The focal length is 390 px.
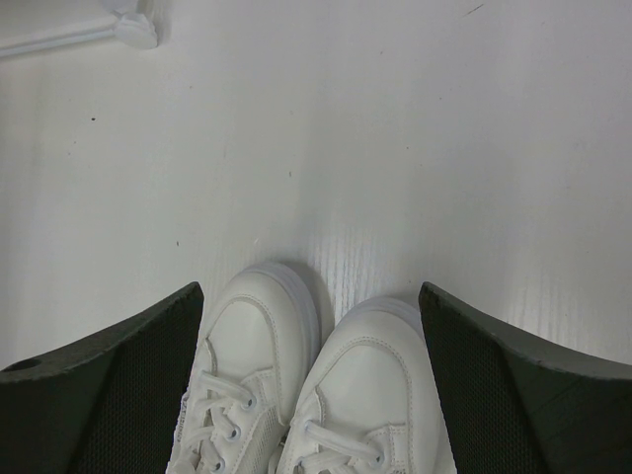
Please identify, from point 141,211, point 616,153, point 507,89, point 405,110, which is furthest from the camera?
point 141,211

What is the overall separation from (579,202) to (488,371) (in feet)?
0.58

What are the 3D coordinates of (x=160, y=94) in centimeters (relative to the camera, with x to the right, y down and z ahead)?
(-14.0, -13.1, 35.0)

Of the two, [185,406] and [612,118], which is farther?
[185,406]

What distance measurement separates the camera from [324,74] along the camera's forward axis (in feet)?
0.94

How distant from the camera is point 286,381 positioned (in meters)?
0.24

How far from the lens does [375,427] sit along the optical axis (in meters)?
0.21

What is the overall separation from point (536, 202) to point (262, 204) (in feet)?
0.61

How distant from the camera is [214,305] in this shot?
10.59 inches

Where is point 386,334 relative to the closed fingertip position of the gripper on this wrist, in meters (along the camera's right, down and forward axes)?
(0.042, 0.033, 0.067)

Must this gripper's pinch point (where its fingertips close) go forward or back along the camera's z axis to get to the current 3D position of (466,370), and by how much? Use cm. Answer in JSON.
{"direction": "back", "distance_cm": 4.6}

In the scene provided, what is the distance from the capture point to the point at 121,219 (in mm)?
360

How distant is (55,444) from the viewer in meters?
0.07

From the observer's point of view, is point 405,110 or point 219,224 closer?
point 405,110

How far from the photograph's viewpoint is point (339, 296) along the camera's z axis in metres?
0.27

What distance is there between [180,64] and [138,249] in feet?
0.56

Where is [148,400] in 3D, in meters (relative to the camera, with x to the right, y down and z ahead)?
(-0.044, 0.043, 0.101)

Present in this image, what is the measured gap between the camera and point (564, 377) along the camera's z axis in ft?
0.21

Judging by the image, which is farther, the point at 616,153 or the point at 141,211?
the point at 141,211

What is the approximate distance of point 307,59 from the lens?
29.2 cm

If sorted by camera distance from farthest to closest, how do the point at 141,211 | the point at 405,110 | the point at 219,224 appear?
the point at 141,211
the point at 219,224
the point at 405,110

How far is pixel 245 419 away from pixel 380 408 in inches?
3.14

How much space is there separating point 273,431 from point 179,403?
0.13 metres

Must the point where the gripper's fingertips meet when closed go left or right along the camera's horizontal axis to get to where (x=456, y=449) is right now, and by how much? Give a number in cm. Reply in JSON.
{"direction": "right", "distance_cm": 4.3}

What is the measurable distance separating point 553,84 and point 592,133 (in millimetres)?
37

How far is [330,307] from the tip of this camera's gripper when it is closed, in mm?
128

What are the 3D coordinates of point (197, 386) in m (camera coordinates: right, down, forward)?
(-0.074, 0.095, 0.245)
